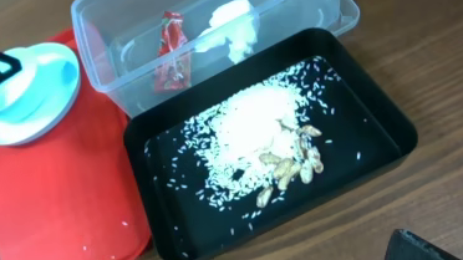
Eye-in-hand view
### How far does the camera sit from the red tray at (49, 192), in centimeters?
50.8 centimeters

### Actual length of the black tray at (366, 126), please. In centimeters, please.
26.9 centimeters

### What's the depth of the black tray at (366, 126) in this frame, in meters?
0.421 meters

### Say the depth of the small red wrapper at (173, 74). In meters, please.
0.460 meters

